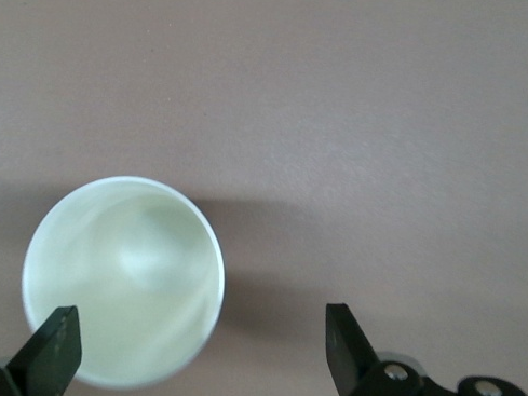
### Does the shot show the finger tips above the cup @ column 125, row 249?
no

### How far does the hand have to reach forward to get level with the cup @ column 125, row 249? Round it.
around 7 centimetres

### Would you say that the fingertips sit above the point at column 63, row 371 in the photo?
yes

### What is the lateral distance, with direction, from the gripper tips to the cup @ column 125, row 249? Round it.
5 centimetres left

